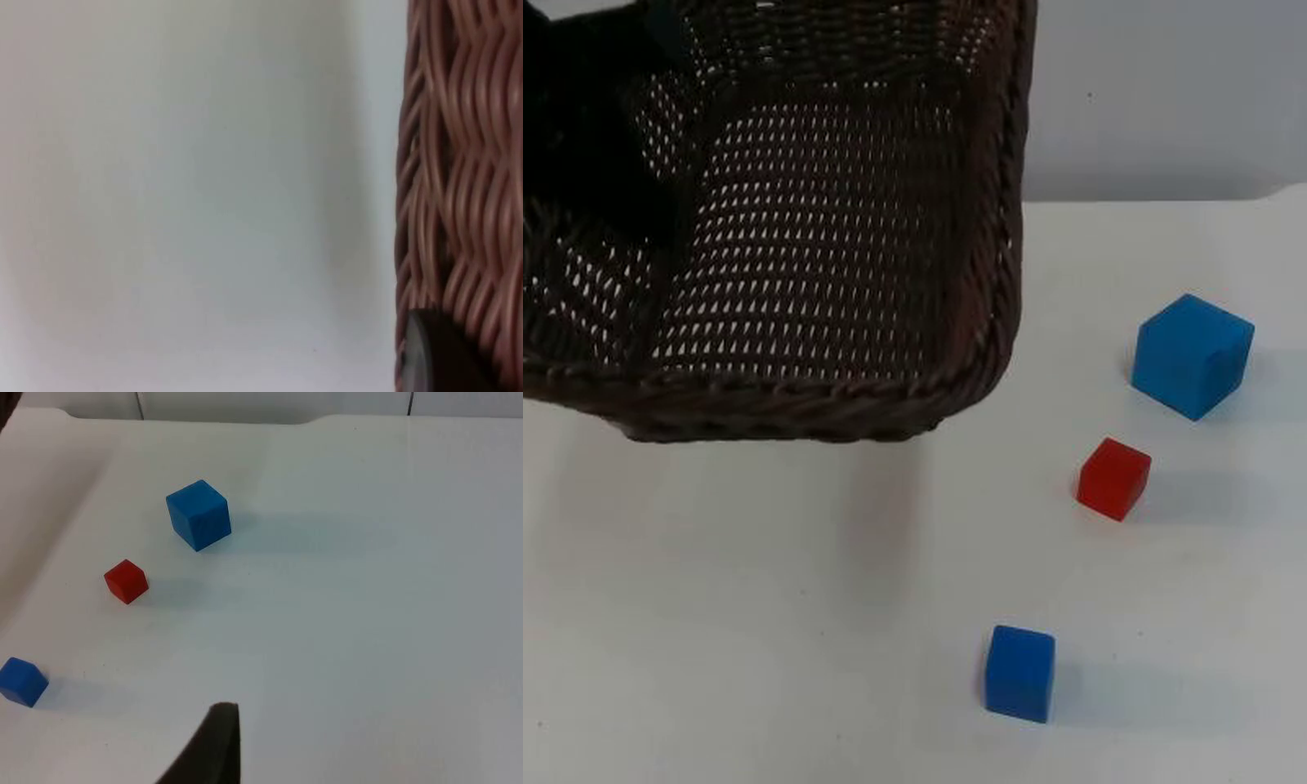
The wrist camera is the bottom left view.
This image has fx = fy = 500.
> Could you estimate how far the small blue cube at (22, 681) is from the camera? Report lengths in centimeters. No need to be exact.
Approx. 43 cm
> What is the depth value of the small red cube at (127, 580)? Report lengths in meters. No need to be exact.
Approx. 0.50 m
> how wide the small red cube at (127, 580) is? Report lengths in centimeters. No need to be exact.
Approx. 4 cm
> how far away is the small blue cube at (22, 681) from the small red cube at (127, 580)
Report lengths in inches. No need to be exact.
Approx. 5 in
